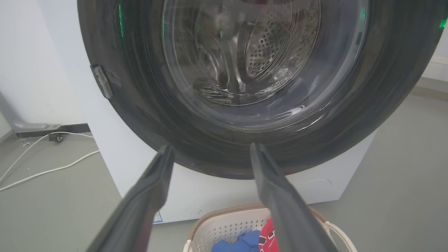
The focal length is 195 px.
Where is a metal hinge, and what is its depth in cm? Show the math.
Location: (102, 81)
Endpoints: (95, 65), (110, 98)
Apparent size = √((110 − 95)² + (98 − 65)²) = 36 px
Physical size ≈ 4.8 cm
Depth = focal length × physical size / apparent size = 195 × 4.8 / 36 = 26.0 cm
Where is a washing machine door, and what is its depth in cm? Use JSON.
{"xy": [144, 98], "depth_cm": 30.0}
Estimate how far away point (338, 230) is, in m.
0.376
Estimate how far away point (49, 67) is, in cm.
79.2
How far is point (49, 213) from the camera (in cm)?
60.7
